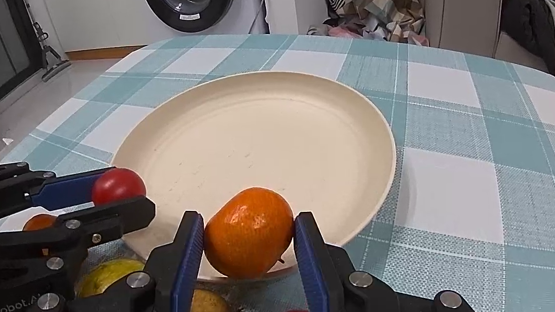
- If the photo were read like a map with north at the top, which of the red tomato located at (118, 185) or the yellow fruit located at (106, 274) would be further north?
[A] the red tomato
[B] the yellow fruit
- [A] the red tomato
- Cutting away the image from the bottom up, is the red tomato located at (118, 185) gone before the orange located at (249, 239)?
[A] yes
[B] no
- [B] no
- If we keep only the pixel columns to the right of the orange located at (249, 239)'s center, is the red tomato located at (118, 185)'s center kept?
[A] no
[B] yes
- [A] no
- If every pixel's x is replaced by image width minus x, does the orange located at (249, 239) then sit to the left or right of the red tomato located at (118, 185)?
[A] left
[B] right
- [A] left
